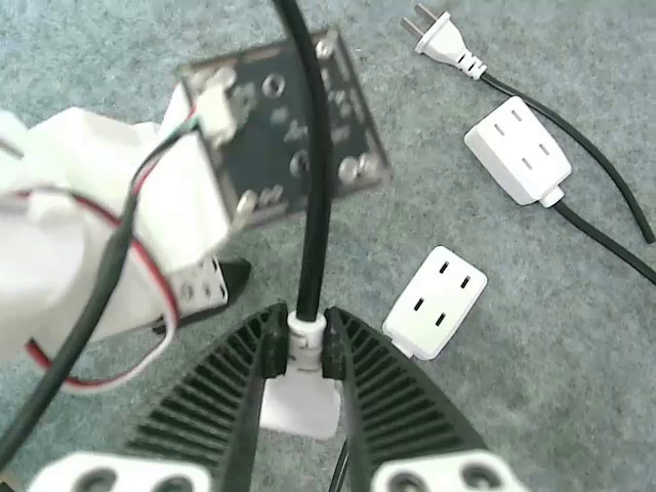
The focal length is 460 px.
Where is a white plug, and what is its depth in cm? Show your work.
Position in the image: (445, 287)
Endpoints: (406, 287), (460, 324)
Apparent size = √((460 - 406)² + (324 - 287)²) = 65 px
Real size ≈ 3.0 cm
Depth = focal length · real size / apparent size = 460 · 3.0 / 65 = 21.2 cm
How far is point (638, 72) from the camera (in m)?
0.263
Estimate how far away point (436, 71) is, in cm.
25.9
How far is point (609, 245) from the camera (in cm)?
23.8
